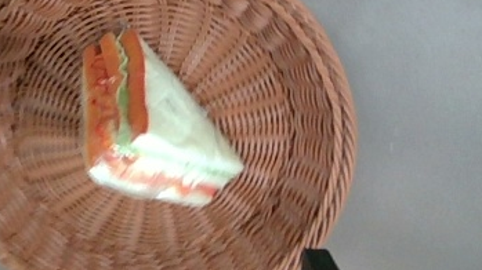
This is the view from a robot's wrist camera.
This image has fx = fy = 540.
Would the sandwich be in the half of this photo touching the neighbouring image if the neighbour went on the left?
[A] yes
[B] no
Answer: A
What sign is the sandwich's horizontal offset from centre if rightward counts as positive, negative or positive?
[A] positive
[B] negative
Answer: B
